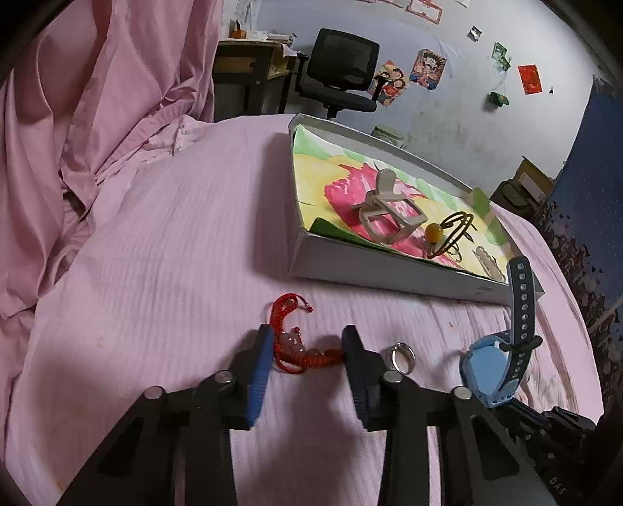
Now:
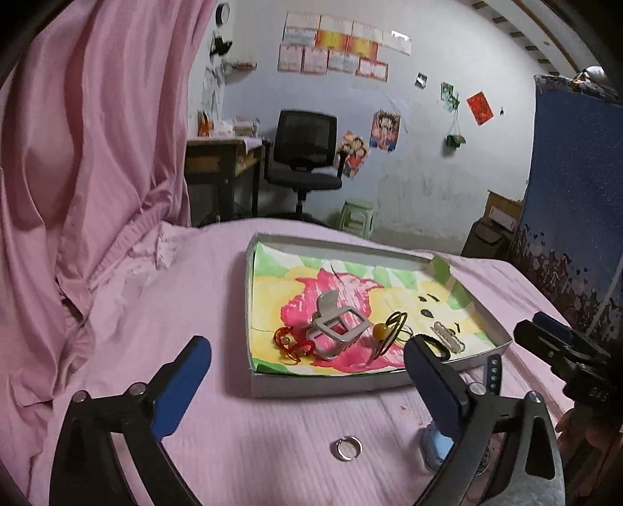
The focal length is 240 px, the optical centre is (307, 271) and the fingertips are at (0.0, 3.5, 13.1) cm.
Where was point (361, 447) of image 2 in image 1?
[414, 360]
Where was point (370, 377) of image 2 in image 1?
[434, 271]
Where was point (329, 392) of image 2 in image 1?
[381, 284]
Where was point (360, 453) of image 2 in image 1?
[412, 369]
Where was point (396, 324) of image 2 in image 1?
[453, 228]
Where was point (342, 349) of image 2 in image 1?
[396, 239]
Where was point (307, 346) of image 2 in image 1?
[357, 227]
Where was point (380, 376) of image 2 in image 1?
[448, 274]
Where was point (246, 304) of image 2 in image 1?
[292, 167]
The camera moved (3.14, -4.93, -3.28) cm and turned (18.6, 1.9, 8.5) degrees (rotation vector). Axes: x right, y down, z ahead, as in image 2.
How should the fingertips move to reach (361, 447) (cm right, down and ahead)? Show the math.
Match in image 1: (414, 360)
Lens distortion: large, but it mostly cancels out here
With the camera's turn undone = (414, 360) rotated by (-18.6, -1.9, -8.5) degrees = (444, 441)
Disparity in x = 444 - 361 = 83 px
Pixels from centre = 444 - 307 = 137 px
Depth = (focal length * move right - pixels from centre * move ahead) / disparity = (240 * 3.14 - 137 * (-3.28)) / 83 = (753.6 - (-449.36)) / 83 = 1202.96 / 83 = 14.5 cm
Right of the camera: about 4.1 cm
Down from the camera: about 13.6 cm
Offset = (right, down, depth) - fingertips = (4.1, 13.6, 14.5) - (0.0, 3.5, 13.1) = (4.1, 10.1, 1.4) cm
Between the fingers? no
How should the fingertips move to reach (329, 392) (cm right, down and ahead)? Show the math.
Match in image 1: (381, 284)
Lens distortion: small
With the camera's turn undone = (381, 284) rotated by (-18.6, -1.9, -8.5) degrees = (384, 354)
Disparity in x = 384 - 329 = 55 px
Pixels from centre = 384 - 307 = 77 px
Depth = (focal length * move right - pixels from centre * move ahead) / disparity = (240 * 3.14 - 77 * (-3.28)) / 55 = (753.6 - (-252.56)) / 55 = 1006.16 / 55 = 18.3 cm
Right of the camera: about 1.8 cm
Down from the camera: about 10.1 cm
Offset = (right, down, depth) - fingertips = (1.8, 10.1, 18.3) - (0.0, 3.5, 13.1) = (1.8, 6.6, 5.2) cm
Between the fingers? no
